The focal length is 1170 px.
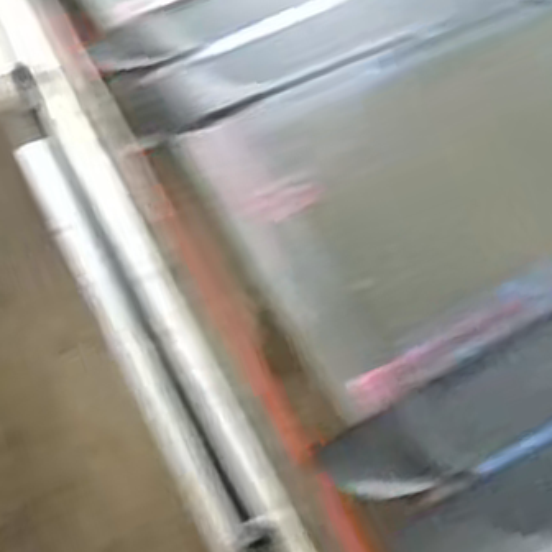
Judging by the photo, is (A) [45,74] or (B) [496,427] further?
(A) [45,74]

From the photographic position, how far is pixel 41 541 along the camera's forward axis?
1.66 meters

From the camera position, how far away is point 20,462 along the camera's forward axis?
172.7 centimetres

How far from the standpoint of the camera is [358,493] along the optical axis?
2.658 feet

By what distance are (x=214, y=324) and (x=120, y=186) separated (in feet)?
0.45

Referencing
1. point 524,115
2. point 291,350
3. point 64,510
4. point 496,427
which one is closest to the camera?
point 496,427

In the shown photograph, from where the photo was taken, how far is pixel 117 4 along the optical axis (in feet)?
3.85

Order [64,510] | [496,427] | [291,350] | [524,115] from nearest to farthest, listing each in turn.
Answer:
[496,427], [291,350], [524,115], [64,510]

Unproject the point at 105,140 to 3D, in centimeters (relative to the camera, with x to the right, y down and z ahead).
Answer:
(-14.5, -11.7, 102.4)

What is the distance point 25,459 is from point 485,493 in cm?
106.8

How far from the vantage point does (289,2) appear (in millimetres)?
1150

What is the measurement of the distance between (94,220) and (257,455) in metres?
0.26

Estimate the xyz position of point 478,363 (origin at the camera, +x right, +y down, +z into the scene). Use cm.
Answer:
(14.8, 6.4, 85.3)

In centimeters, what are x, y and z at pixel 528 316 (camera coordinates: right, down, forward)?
(18.8, 3.0, 86.6)

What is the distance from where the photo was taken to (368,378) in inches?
33.87

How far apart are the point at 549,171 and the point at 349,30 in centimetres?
24.3

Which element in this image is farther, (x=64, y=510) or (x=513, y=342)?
(x=64, y=510)

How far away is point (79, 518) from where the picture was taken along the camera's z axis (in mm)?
1676

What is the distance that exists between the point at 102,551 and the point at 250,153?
2.719ft

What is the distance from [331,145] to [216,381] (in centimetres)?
25.3

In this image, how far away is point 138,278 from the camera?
3.011 ft

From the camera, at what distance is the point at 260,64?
109.9 centimetres

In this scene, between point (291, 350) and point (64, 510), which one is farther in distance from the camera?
point (64, 510)
